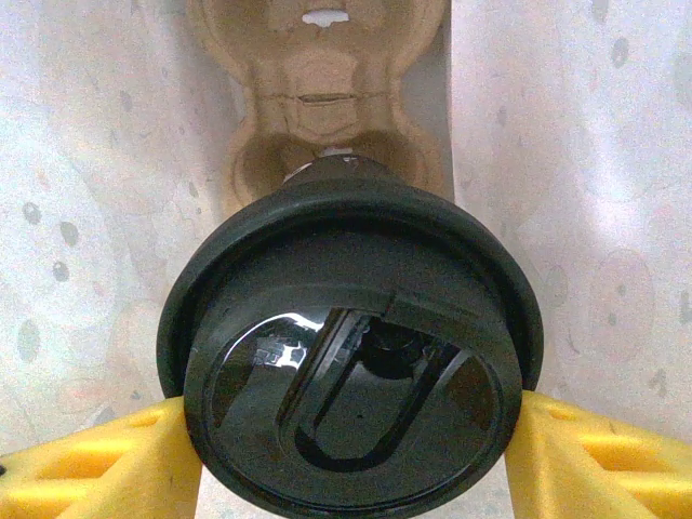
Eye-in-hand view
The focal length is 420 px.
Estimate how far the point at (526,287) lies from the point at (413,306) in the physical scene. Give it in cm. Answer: It comes to 3.2 cm.
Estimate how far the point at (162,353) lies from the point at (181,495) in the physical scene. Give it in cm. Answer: It comes to 2.9 cm.
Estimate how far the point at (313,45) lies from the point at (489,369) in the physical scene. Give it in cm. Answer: It comes to 14.9 cm.
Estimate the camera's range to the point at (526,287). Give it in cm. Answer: I'd say 8.9 cm.
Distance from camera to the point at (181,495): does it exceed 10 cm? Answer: Nope
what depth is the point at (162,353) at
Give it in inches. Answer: Approximately 3.6 in.
